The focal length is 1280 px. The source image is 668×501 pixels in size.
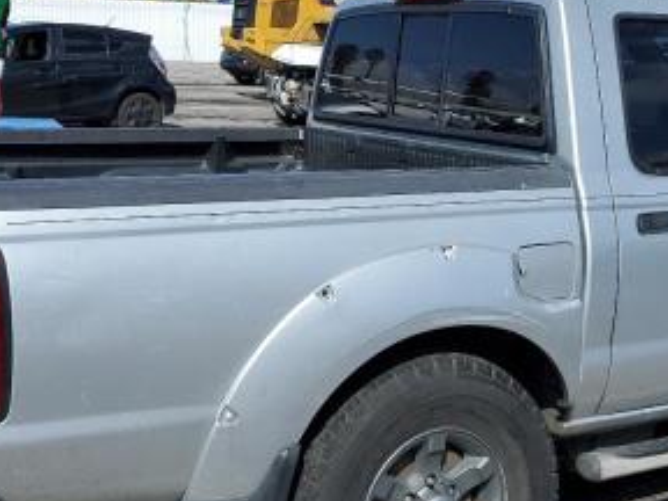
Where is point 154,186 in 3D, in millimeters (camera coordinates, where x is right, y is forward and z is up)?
(-410, 3006, 148)

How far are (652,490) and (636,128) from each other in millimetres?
1608

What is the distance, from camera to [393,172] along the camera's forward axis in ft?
11.2

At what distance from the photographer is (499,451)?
11.4ft

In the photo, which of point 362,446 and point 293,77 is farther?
point 293,77

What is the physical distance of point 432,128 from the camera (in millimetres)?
4396

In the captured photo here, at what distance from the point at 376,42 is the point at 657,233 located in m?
1.52

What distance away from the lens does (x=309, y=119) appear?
17.1ft

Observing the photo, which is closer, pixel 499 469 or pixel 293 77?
pixel 499 469

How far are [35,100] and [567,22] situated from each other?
13.9m

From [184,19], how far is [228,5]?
8.90ft

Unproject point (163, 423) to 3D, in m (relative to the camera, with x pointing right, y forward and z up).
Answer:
(-0.40, 3.07, -0.40)

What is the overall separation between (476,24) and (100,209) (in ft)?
5.60

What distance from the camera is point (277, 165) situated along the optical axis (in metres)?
5.30

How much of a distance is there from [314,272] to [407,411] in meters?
0.45

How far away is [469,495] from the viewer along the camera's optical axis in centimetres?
352

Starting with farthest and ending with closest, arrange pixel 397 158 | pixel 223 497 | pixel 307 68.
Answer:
1. pixel 307 68
2. pixel 397 158
3. pixel 223 497

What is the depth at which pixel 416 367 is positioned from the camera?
11.0ft

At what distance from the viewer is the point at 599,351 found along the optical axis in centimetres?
367

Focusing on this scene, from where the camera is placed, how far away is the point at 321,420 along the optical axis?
3.35m

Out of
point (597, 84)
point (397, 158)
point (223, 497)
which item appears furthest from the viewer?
point (397, 158)

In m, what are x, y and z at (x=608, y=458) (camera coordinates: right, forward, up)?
(0.81, 3.75, -0.62)

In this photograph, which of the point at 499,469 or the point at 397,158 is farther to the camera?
the point at 397,158
